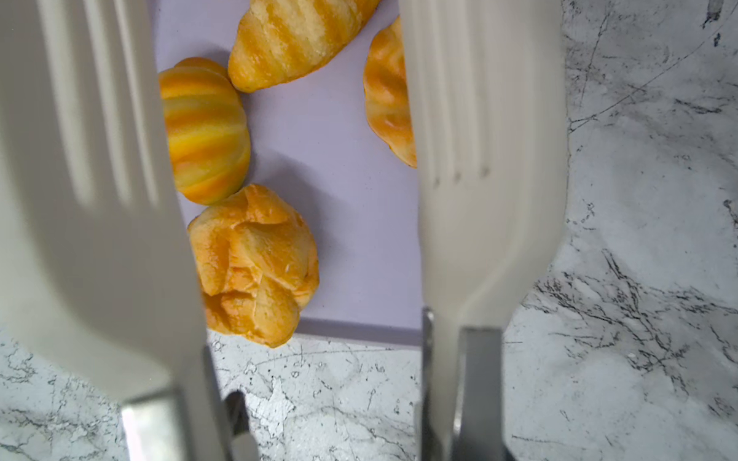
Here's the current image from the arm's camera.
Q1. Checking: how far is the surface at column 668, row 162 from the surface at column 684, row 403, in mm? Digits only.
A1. 146

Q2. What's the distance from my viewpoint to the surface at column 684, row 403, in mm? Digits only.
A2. 288

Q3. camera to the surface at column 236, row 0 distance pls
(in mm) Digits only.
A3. 281

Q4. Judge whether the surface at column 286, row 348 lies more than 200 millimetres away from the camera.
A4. yes

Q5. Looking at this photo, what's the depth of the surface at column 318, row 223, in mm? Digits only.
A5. 286

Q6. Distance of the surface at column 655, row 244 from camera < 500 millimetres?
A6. yes

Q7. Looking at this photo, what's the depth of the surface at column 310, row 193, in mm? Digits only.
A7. 286

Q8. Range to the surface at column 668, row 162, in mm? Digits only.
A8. 283

